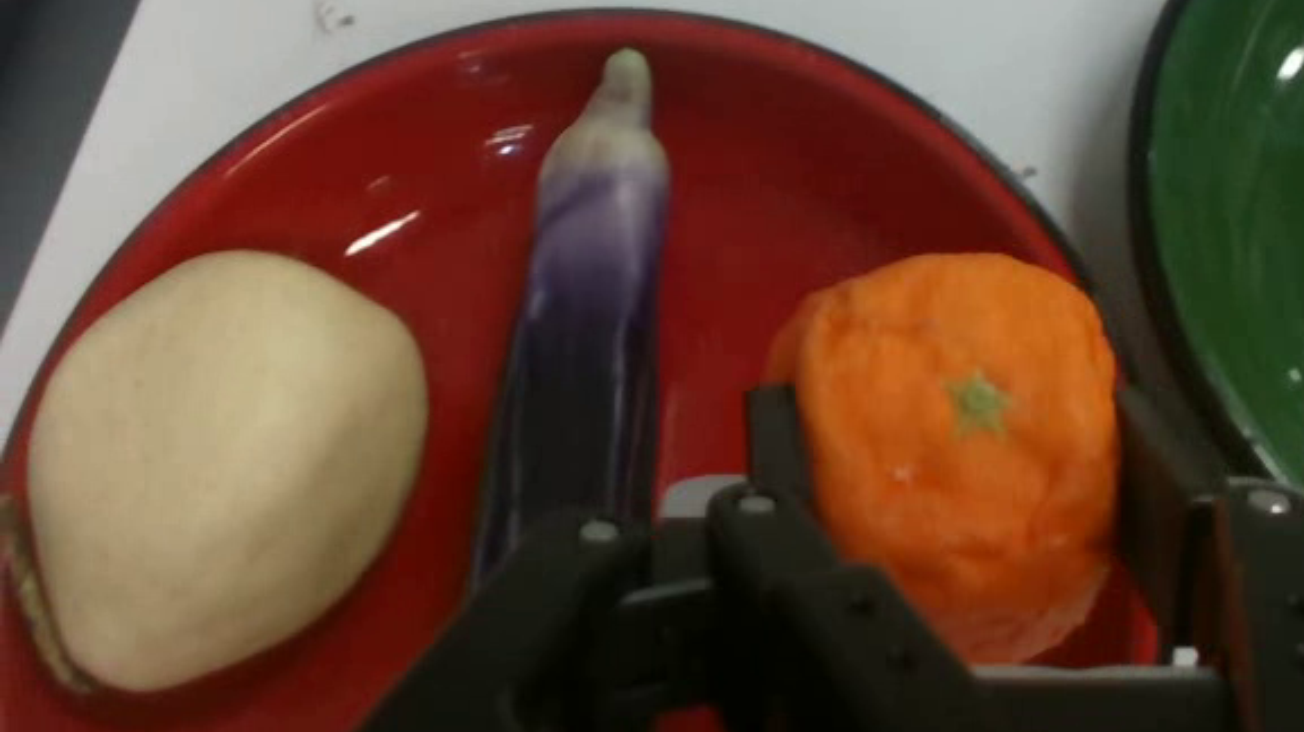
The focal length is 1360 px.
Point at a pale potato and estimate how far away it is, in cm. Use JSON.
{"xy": [213, 459], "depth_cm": 25.6}
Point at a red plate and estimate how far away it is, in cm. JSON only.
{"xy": [744, 157], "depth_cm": 32.4}
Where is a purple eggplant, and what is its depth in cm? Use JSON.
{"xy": [586, 326], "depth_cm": 28.8}
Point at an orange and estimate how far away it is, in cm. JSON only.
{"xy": [961, 425], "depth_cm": 16.7}
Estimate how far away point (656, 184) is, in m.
0.304
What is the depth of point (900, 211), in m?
0.305
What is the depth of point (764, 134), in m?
0.319
